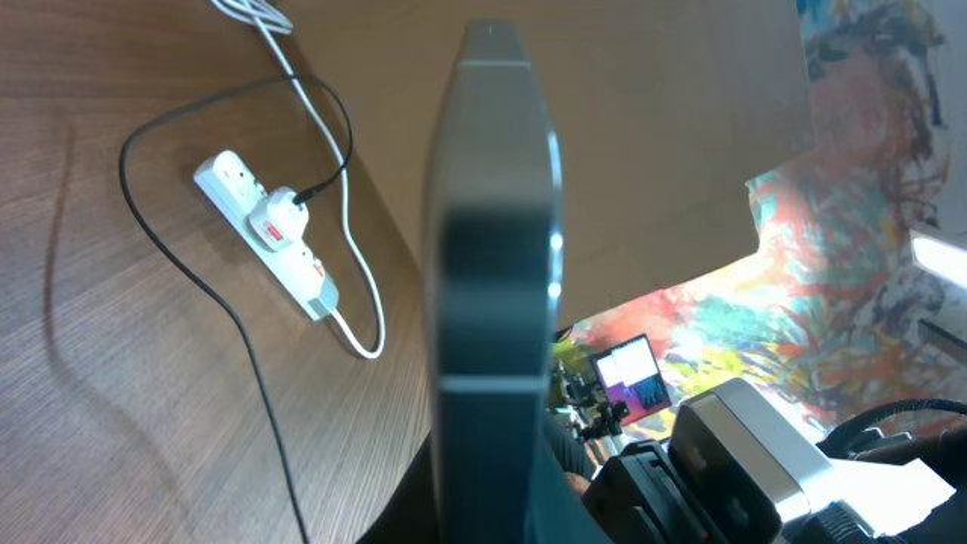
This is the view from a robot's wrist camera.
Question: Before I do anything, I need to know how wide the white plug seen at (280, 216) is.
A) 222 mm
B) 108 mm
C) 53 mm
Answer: C)

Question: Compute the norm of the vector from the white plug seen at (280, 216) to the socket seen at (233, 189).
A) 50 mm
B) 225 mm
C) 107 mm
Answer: A)

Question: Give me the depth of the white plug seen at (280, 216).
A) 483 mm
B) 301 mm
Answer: A)

